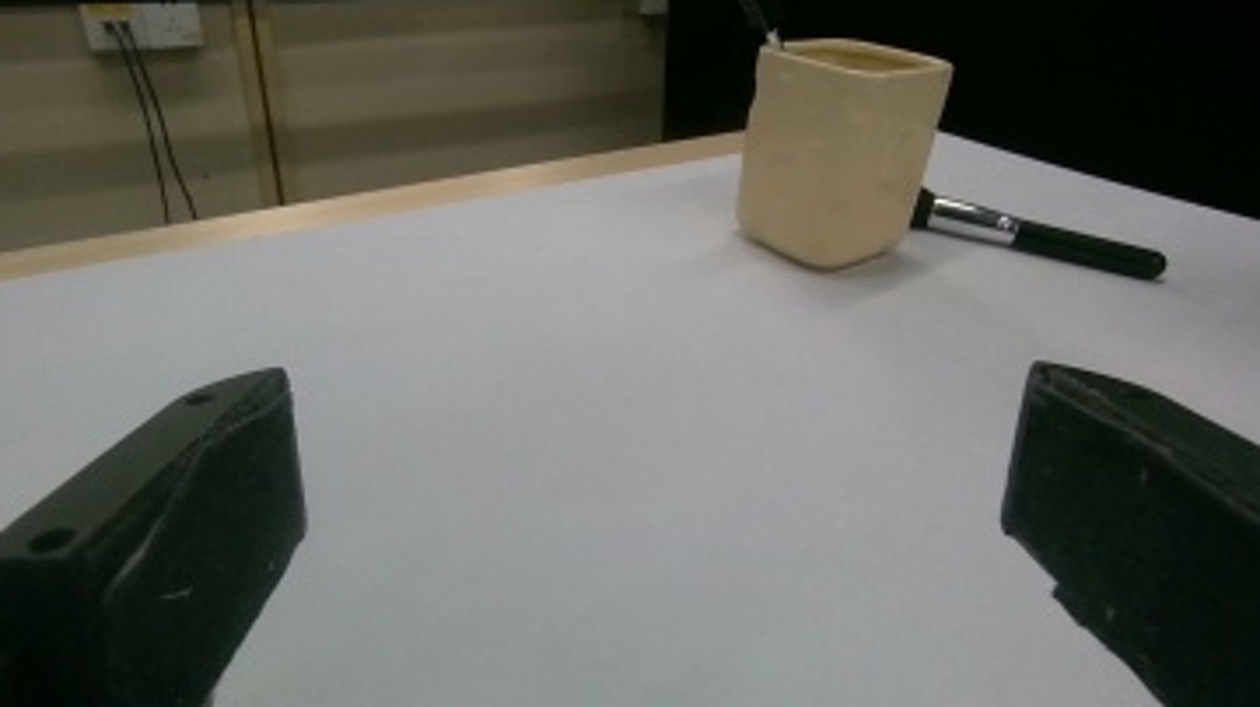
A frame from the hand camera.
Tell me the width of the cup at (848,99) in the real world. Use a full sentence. From the image, the width of the cup at (848,99) is estimated at 0.095 meters.
